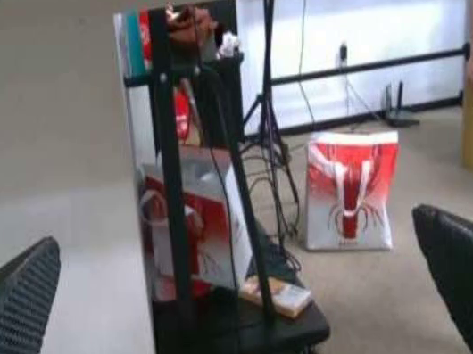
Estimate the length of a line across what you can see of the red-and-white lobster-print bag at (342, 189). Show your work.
Actual size ≈ 26.7 cm
Opposite edges: (306, 189), (389, 191)
Size in pixels = sqrt((389 - 306)^2 + (191 - 189)^2) = 83 px
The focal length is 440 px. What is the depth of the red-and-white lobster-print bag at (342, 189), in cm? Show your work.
Distance from the camera = focal length * actual size / size in pixels = 440 * 26.7 / 83 = 141.5 cm
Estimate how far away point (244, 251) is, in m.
1.094
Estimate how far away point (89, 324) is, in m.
0.886
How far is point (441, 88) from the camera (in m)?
3.124
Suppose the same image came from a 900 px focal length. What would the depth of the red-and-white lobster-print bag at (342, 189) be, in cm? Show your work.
Distance from the camera = focal length * actual size / size in pixels = 900 * 26.7 / 83 = 289.5 cm
